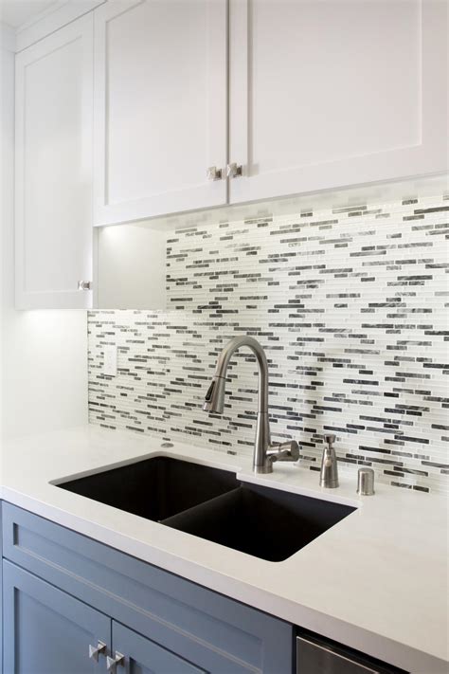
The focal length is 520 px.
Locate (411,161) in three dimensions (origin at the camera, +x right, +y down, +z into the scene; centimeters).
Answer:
(37, -34, 102)

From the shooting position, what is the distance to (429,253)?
4.27 ft

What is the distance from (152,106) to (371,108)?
2.25ft

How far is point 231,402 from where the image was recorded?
1725 mm

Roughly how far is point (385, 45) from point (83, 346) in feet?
5.31

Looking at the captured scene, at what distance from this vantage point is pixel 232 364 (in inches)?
68.1

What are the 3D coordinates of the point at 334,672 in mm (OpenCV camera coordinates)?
(172, 523, 810)

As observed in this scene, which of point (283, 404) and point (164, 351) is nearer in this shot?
point (283, 404)

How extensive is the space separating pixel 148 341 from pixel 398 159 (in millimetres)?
1209

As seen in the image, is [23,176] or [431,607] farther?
[23,176]

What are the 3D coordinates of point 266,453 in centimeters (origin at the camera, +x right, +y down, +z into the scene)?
(12, 33, 149)

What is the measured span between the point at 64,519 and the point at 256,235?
3.23 ft

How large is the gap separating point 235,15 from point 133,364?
125 centimetres

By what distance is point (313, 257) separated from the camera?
151cm

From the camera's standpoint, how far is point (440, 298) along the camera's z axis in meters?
1.29

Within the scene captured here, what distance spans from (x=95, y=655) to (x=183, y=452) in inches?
27.0

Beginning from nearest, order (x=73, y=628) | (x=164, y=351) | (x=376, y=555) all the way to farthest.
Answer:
(x=376, y=555) < (x=73, y=628) < (x=164, y=351)

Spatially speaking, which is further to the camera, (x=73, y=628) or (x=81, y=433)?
(x=81, y=433)

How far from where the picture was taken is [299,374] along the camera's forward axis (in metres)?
1.55

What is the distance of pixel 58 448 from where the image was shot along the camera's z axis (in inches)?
71.7

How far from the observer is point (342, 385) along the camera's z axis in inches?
57.5

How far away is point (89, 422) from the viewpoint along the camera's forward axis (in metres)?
2.24

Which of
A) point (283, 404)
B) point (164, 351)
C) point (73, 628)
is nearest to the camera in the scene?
point (73, 628)
